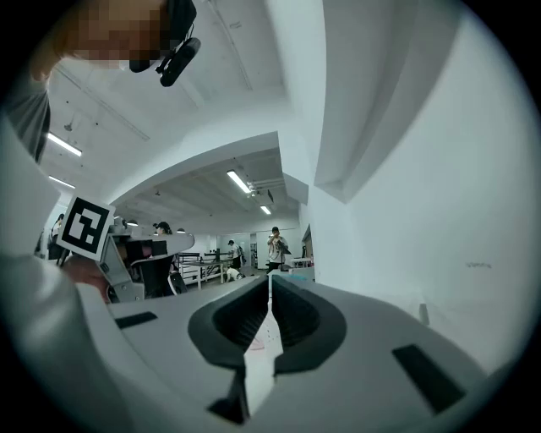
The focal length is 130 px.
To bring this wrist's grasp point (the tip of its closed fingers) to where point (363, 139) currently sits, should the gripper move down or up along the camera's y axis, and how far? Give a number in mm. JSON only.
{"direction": "up", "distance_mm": 327}

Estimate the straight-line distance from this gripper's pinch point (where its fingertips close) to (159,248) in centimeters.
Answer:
16.1

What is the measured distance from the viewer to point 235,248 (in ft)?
15.55

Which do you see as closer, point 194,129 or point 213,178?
point 194,129

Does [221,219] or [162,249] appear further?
[221,219]

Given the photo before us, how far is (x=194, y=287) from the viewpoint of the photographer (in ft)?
10.60

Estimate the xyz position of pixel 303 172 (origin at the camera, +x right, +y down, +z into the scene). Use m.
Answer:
(0.211, -0.276, 0.762)

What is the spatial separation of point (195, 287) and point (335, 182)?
14.355 feet

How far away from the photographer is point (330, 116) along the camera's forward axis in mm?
303

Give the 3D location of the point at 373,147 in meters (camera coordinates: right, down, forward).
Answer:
(0.335, -0.223, 0.319)

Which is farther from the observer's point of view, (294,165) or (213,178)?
(213,178)

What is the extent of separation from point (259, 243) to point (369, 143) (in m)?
5.20

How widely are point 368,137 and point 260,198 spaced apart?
3.88 m

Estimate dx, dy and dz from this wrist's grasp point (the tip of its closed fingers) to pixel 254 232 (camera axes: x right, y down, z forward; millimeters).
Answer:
(-645, 666, 5286)

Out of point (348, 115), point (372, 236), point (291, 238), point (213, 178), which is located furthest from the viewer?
point (291, 238)

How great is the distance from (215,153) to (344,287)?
1.56m

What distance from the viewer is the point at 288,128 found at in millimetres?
895

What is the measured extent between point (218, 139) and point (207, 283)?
13.851 feet

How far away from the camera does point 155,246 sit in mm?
145

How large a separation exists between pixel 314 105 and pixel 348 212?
53.0 cm

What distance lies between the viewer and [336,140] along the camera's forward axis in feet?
1.31

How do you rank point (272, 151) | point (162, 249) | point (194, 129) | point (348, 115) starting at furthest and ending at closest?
point (272, 151), point (194, 129), point (348, 115), point (162, 249)

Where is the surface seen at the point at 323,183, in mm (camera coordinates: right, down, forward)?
(313, -195, 707)

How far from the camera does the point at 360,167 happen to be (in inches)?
16.94

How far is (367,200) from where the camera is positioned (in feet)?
1.40

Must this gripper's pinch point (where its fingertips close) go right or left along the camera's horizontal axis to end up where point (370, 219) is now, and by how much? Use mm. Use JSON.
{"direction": "right", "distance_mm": 393}

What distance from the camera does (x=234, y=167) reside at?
2.87 metres
